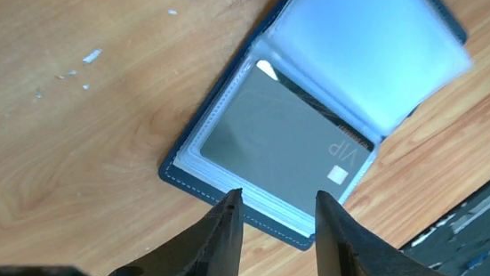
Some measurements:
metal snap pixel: not visible
